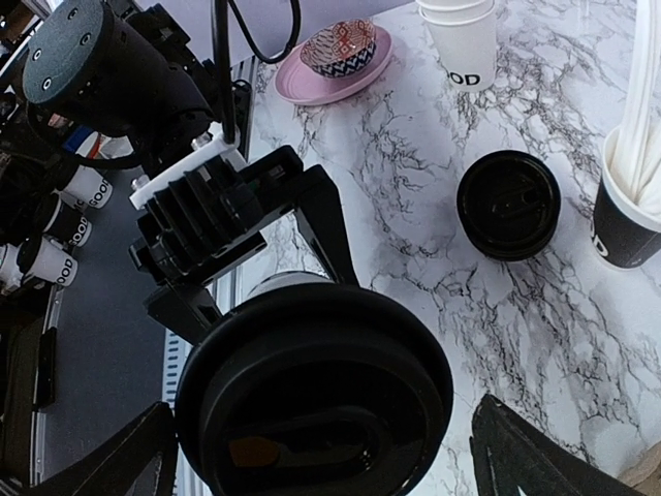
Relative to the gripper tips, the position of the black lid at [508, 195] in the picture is higher.
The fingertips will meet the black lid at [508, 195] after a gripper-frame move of 16.2 cm right, 0.4 cm up and 20.8 cm forward.
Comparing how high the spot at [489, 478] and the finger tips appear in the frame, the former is lower.
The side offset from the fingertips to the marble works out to 19.0 cm right.
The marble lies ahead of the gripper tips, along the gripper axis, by 12.6 cm.
